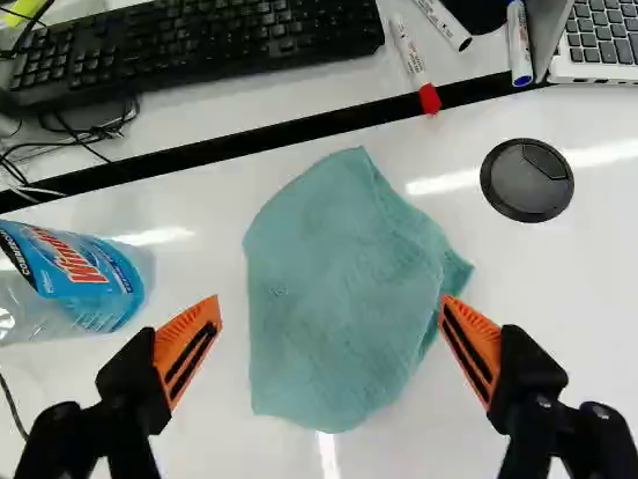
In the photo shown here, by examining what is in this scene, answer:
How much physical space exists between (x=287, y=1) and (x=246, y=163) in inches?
7.52

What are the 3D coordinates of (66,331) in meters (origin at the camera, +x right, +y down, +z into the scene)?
(-0.208, 0.076, 0.228)

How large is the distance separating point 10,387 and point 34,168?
25.1cm

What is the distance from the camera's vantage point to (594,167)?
0.271 meters

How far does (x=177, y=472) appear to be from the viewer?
0.263 metres

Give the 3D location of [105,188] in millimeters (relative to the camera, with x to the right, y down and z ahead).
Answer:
(-249, -60, 325)

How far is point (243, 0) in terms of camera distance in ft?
1.035

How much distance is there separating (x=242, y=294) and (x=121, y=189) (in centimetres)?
19.1

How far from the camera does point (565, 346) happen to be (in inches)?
9.69

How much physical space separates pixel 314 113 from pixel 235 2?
0.159 meters

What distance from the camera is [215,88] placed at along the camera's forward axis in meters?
0.328

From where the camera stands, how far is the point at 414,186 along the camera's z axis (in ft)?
0.946

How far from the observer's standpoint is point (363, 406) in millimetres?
234

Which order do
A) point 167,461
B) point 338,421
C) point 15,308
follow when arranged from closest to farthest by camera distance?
1. point 15,308
2. point 338,421
3. point 167,461

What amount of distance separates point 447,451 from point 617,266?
0.238 meters

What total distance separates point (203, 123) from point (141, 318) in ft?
0.743

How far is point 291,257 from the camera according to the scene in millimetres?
259

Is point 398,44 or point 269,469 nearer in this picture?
point 269,469

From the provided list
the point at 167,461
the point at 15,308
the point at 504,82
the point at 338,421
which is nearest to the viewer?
the point at 15,308

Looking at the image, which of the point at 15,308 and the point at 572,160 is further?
the point at 572,160

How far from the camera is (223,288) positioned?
29.1cm

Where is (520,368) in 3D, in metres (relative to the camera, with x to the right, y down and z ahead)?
(0.080, 0.051, 0.106)

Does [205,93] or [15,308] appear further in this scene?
[205,93]
